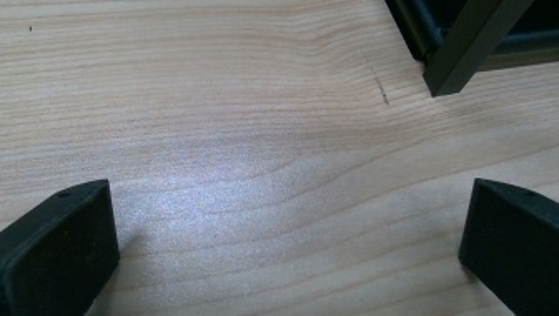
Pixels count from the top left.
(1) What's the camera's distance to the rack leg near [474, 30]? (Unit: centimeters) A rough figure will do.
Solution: It's 14 cm away.
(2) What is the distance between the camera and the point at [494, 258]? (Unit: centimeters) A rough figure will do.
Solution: That's 9 cm.
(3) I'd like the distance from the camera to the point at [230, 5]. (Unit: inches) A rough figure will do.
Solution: I'd estimate 7 in.
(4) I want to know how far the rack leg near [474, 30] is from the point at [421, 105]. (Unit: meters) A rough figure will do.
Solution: ~0.03 m
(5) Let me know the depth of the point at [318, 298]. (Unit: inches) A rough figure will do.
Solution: The depth is 5 in.
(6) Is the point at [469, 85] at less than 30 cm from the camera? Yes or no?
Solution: yes
